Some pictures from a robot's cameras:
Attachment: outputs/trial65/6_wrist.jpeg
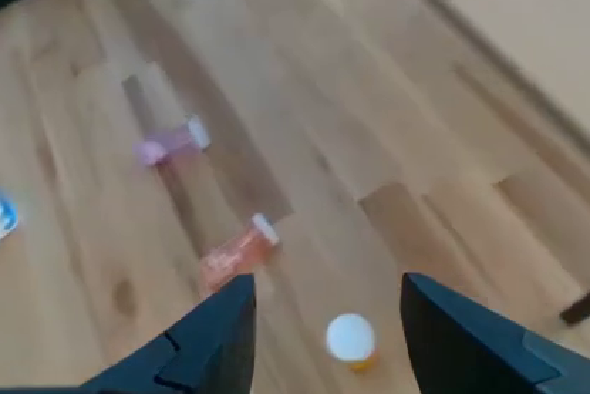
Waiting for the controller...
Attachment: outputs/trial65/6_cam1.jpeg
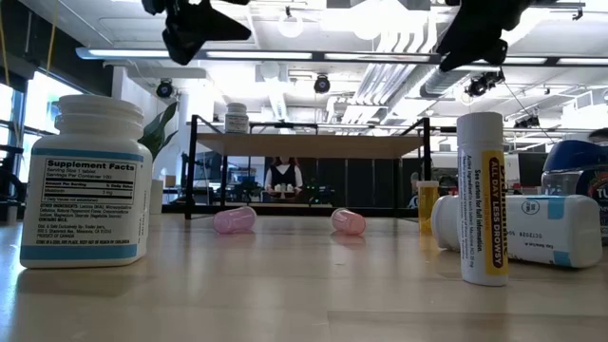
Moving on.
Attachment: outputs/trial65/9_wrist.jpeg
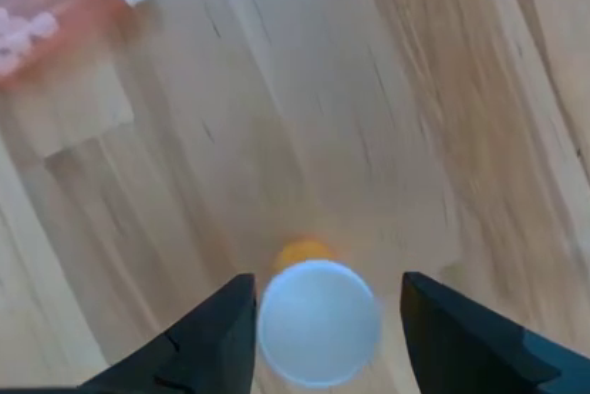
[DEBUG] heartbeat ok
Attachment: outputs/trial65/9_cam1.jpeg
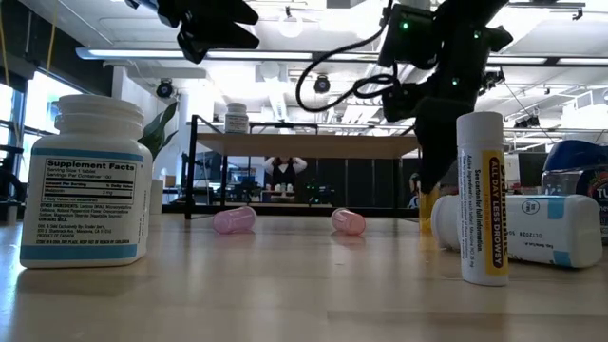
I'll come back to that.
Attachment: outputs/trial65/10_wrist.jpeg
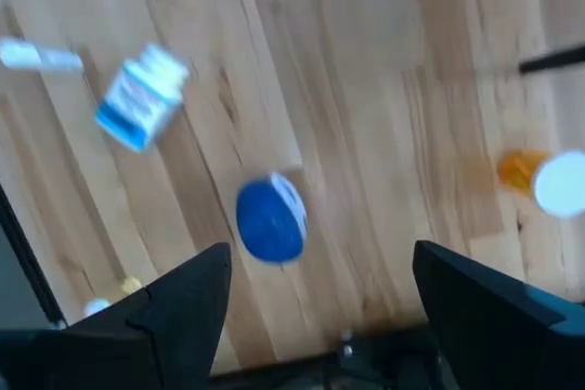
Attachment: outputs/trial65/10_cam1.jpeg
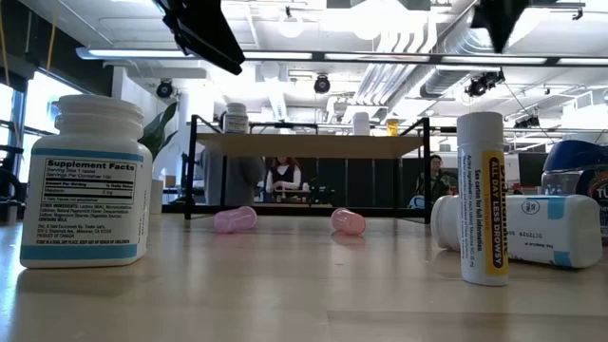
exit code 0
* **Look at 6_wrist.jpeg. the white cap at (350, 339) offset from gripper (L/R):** 0.8 inches to the right.
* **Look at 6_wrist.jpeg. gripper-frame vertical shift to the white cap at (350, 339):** 3.9 inches down.
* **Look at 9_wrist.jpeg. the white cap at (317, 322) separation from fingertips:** 0.6 inches.
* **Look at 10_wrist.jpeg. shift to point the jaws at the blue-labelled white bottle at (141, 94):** 5.5 inches to the left; 1.3 inches up.
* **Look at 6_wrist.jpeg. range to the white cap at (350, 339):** 10.0 inches.
